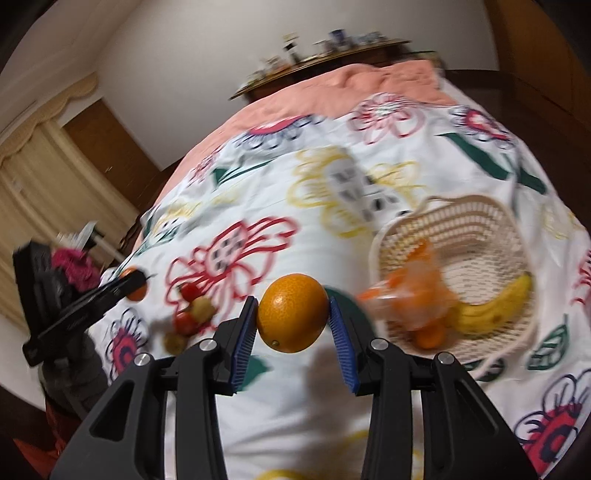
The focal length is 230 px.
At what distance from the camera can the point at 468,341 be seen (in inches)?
6.73

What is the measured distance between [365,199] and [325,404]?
11.14 inches

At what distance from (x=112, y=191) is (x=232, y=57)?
8.239 ft

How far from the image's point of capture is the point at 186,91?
2.39 meters

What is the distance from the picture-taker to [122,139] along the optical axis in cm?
268.6

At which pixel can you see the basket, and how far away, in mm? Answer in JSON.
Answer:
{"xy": [461, 229], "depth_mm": 215}

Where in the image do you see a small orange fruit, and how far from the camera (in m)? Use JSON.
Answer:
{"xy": [430, 336], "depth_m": 0.188}

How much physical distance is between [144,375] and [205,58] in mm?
3285

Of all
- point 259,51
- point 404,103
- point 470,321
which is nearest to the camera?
point 470,321

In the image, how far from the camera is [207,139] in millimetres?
1381

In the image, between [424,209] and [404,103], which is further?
[404,103]

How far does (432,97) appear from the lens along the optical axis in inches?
20.82

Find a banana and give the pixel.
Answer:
(496,306)

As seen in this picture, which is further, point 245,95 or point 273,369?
point 245,95

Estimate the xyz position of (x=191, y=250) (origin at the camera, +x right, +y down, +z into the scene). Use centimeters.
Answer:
(-15.4, 1.0, 31.9)

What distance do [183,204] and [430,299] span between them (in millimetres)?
697

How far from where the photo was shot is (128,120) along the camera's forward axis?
2.69m

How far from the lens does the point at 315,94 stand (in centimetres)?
69.5

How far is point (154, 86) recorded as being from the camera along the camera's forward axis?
2274 millimetres

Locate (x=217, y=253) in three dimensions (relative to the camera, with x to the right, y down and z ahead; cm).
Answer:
(-10.0, 1.3, 29.0)
